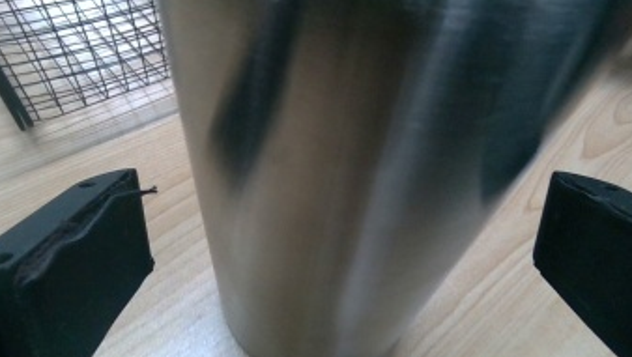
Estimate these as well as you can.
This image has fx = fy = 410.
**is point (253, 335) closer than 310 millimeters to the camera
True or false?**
True

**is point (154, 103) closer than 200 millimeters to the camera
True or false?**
False

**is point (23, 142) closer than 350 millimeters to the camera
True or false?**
True

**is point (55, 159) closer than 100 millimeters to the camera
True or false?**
False

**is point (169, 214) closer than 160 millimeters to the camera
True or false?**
False

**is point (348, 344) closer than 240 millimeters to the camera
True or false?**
True

